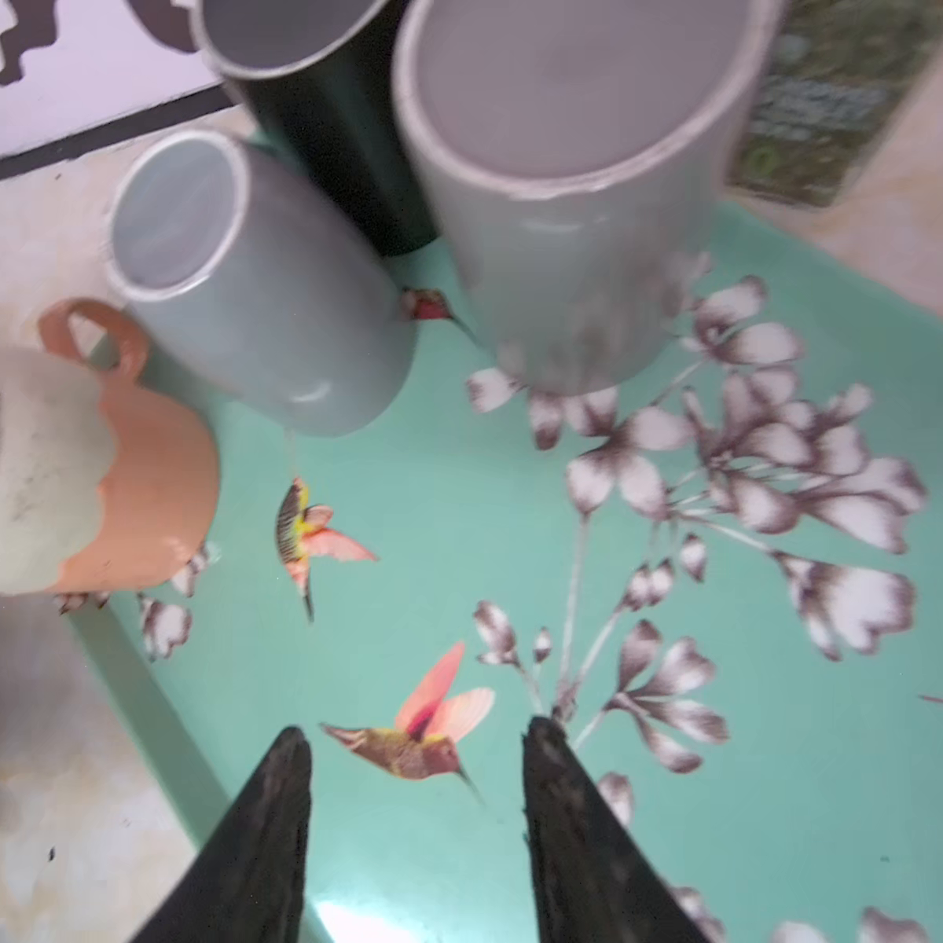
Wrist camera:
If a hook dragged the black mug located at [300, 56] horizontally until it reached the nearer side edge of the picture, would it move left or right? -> left
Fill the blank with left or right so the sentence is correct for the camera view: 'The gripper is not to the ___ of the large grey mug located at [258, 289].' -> left
